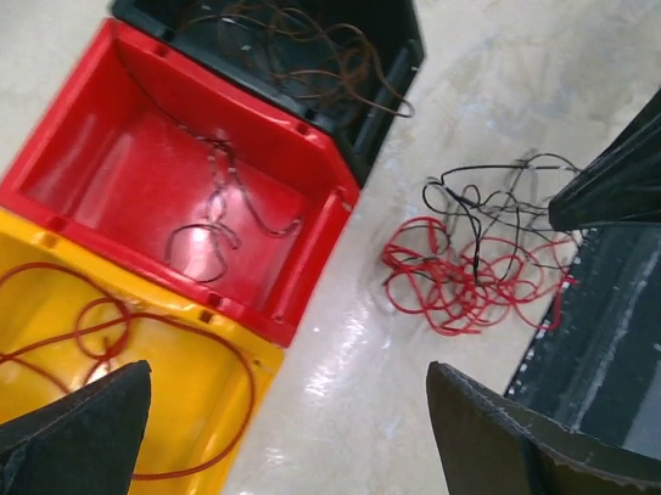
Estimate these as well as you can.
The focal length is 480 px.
Poking the red tray at (117, 173) so it moves away from the image's vertical centre line: left or right side?
=> right
If this photo were cropped to just its right half, would most of the red tray at (117, 173) survive the crop?
=> no
